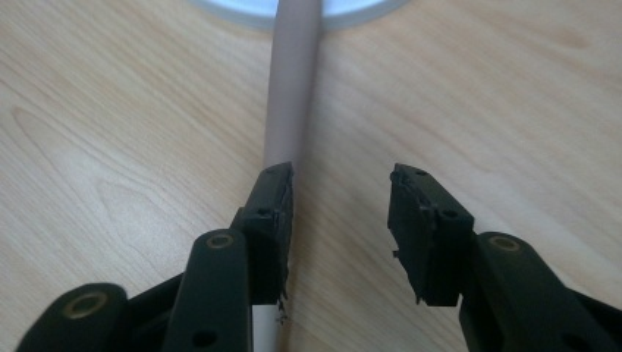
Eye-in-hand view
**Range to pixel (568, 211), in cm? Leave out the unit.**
16.1

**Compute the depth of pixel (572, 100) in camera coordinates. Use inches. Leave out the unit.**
6.7

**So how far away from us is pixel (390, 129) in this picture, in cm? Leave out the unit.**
16.5

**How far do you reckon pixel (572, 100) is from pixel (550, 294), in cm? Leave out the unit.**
16.5

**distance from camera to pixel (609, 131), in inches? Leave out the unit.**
6.6

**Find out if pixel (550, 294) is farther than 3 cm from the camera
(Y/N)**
Y

